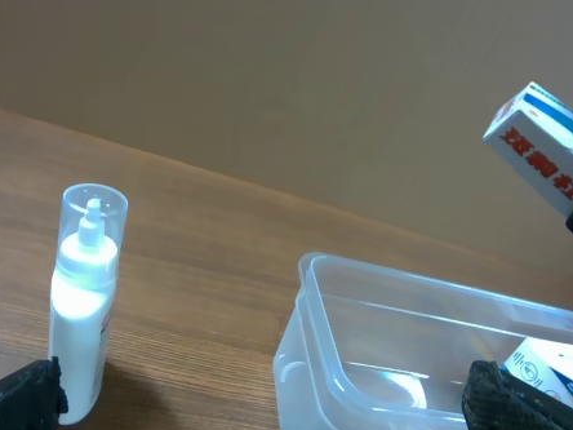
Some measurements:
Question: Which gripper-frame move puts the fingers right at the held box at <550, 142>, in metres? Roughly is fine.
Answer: Right by 0.13 meters, then up by 0.02 meters, then forward by 0.12 meters.

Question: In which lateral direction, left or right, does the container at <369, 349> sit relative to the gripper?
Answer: Right.

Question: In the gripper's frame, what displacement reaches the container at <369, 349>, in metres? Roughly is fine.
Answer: Right by 0.09 meters, then down by 0.17 meters, then forward by 0.20 meters.

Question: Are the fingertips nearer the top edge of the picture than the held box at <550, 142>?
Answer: No.

